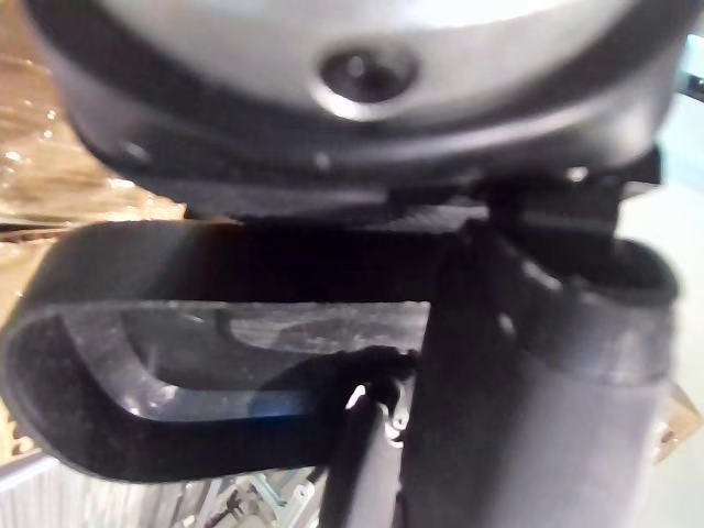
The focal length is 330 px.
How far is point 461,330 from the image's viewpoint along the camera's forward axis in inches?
2.38

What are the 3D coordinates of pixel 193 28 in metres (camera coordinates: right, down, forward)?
(-0.021, -0.031, 0.039)

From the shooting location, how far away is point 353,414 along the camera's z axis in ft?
0.508

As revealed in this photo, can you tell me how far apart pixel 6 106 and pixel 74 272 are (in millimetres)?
184

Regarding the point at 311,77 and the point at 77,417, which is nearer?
the point at 311,77

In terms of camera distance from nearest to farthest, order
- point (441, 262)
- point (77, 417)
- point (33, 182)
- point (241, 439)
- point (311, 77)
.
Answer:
point (311, 77)
point (441, 262)
point (77, 417)
point (241, 439)
point (33, 182)

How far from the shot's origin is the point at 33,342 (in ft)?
0.300

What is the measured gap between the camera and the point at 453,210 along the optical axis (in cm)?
6.5

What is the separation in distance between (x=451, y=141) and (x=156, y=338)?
0.136 meters

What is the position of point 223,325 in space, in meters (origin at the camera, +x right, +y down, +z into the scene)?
(-0.057, 0.016, 0.132)

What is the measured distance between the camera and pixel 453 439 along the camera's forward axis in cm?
6.3

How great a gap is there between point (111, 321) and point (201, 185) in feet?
0.318

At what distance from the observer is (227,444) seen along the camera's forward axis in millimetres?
156

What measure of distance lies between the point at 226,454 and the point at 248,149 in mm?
152

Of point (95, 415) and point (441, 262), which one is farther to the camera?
point (95, 415)

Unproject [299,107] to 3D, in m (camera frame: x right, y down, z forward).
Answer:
(-0.009, -0.025, 0.046)

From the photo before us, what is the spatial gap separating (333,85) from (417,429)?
70mm

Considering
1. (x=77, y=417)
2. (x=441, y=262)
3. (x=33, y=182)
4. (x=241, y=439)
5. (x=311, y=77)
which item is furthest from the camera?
(x=33, y=182)

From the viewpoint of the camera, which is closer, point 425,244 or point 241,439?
point 425,244

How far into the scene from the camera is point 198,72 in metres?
0.043

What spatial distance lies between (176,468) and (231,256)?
0.395 feet

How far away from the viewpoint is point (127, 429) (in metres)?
0.142

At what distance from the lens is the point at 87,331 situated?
4.56 inches
